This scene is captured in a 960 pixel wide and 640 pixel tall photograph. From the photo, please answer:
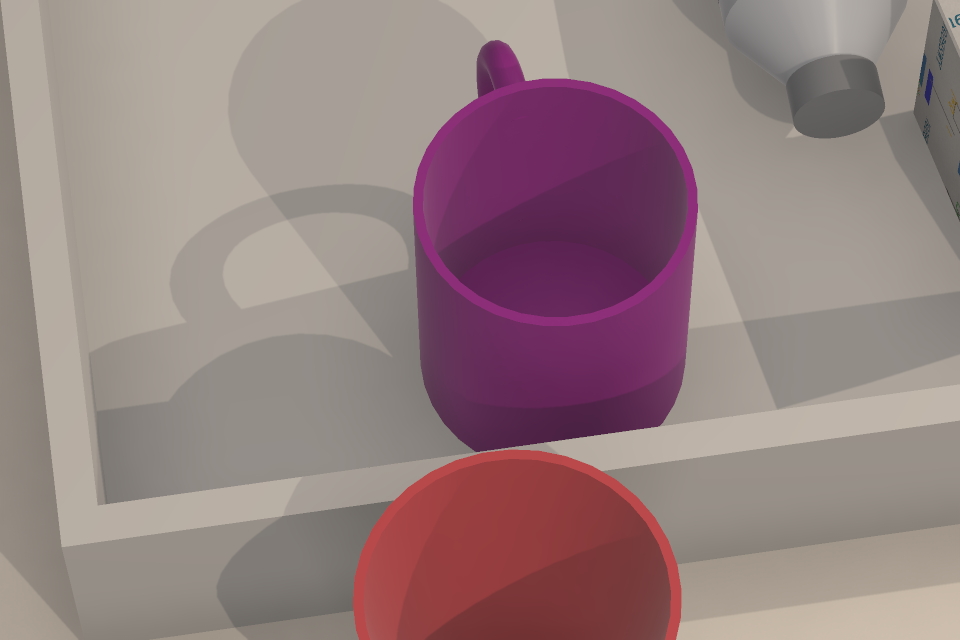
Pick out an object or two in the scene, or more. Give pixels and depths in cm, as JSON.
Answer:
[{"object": "mug", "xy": [552, 245], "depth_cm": 126.4}]

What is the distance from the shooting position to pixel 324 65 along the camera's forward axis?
51.25 inches

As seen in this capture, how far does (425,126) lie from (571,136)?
3.81 inches

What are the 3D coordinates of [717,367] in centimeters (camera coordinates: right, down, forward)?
(7.6, 1.5, 124.8)

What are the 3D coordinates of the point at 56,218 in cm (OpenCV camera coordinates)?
(-12.9, -3.1, 119.3)

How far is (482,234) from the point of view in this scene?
49.11 inches

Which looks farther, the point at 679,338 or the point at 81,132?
the point at 81,132

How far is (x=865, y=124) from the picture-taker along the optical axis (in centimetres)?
126.5

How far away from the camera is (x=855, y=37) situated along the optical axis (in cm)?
125.2

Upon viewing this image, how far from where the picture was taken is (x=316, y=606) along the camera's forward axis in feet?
3.955

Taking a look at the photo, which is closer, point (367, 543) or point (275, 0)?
point (367, 543)

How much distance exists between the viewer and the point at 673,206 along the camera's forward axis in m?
1.195

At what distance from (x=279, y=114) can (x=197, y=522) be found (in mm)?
196

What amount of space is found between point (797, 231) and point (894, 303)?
4.0 cm

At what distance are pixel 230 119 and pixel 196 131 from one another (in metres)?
0.012

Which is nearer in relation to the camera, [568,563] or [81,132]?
[568,563]

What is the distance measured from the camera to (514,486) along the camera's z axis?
112.4 centimetres

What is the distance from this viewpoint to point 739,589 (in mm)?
1215
